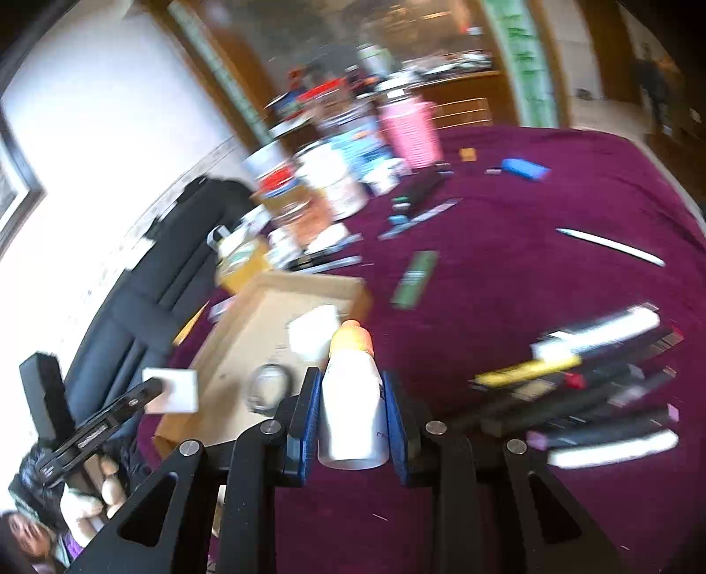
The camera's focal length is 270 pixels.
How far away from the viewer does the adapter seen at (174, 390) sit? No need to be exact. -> 0.22 m
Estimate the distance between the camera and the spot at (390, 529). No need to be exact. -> 0.16 m
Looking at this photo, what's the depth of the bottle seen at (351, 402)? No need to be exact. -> 0.10 m
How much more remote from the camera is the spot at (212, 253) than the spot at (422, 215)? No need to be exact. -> 0.85 m
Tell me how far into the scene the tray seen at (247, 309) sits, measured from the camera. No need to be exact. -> 0.40 m
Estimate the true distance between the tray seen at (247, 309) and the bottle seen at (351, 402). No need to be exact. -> 0.34 m
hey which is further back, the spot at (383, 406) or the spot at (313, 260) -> the spot at (313, 260)
